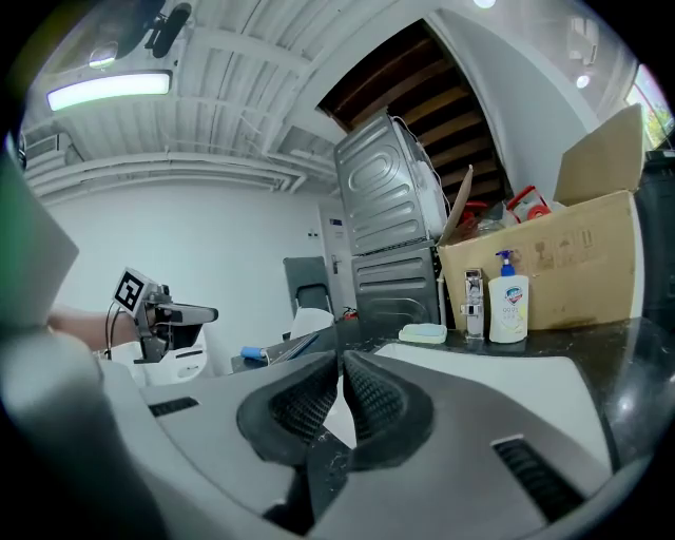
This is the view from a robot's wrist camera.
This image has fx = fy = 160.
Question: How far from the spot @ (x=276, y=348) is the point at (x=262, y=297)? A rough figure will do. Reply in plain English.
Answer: The segment joining the point at (x=262, y=297) and the spot @ (x=276, y=348) has a length of 1.7 m.

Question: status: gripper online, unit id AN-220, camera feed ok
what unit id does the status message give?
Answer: AN-220

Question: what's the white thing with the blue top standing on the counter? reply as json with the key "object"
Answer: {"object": "pump bottle"}

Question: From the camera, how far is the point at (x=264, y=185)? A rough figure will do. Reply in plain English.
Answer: From the viewpoint of this photo, the point at (x=264, y=185) is 2.1 m away.

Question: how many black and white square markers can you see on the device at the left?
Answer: there is one black and white square marker visible.

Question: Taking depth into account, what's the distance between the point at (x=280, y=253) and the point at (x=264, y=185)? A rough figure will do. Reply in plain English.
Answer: The estimated distance from the point at (x=264, y=185) to the point at (x=280, y=253) is 1.1 m.

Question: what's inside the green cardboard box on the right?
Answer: the cardboard box is actually brown, and it has some red and clear-looking items in it.

